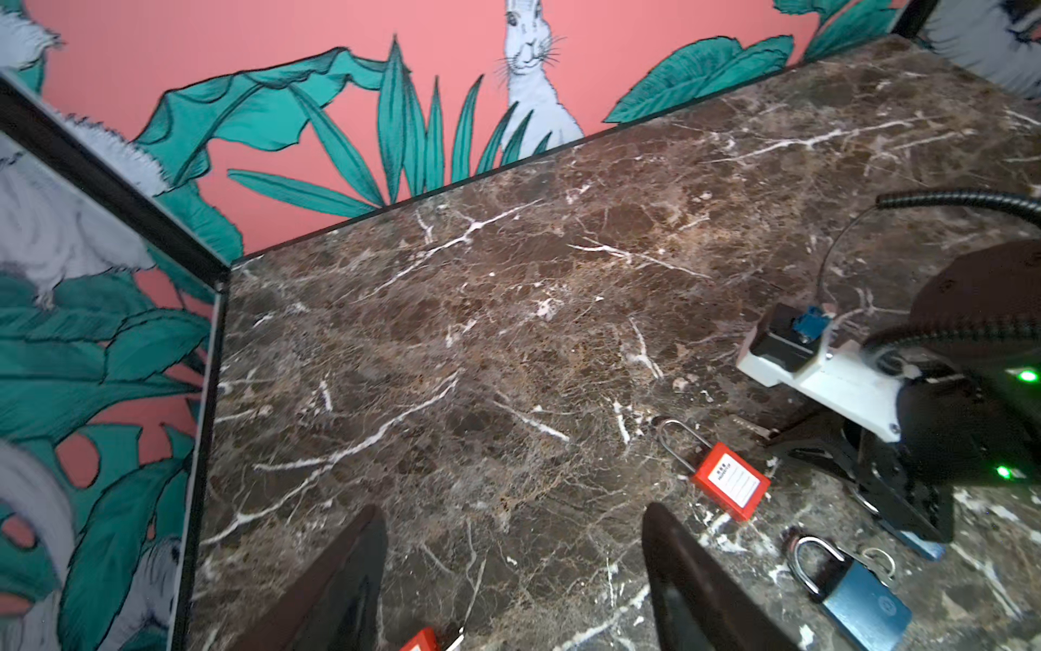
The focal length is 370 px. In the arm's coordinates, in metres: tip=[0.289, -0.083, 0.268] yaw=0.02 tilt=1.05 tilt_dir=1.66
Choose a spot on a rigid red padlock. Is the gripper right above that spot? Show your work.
Rigid red padlock: at (732, 482)
Spot straight below the gripper: (545, 557)
Offset right in the picture: about 0.158 m
Offset up in the picture: about 0.047 m
Picture right, in the arm's axes = (cos(yaw), sin(yaw)) = (cos(0.02), sin(0.02)) = (1.000, 0.020)
Picture up, in the arm's axes = (-sin(yaw), cos(yaw)) = (-0.020, 1.000)
Move = offset right * picture right + offset up * picture up = 0.158 * (1.000, 0.020) + 0.047 * (-0.020, 1.000) = (0.157, 0.050) m
New position = tip + move = (0.289, -0.083) + (0.157, 0.050) = (0.446, -0.033) m
Distance to move = sqrt(0.157^2 + 0.050^2) = 0.165 m
Lined up (within 0.02 m)? 0.165 >= 0.02, so no
